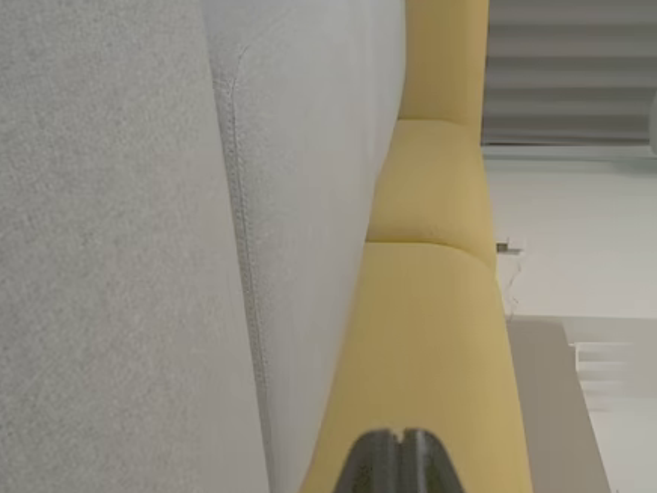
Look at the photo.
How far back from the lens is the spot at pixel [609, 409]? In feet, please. That's 6.9 ft.
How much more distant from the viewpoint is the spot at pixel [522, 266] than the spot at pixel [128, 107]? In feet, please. I'd say 7.1 ft.
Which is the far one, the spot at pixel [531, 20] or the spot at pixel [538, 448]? I think the spot at pixel [531, 20].
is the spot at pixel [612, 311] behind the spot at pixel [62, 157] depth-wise yes
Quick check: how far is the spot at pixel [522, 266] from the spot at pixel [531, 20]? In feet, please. Approximately 5.9 ft.
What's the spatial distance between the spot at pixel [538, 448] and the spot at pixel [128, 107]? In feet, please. Roughly 4.8 ft.
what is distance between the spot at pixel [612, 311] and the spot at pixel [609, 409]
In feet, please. I get 1.0 ft.
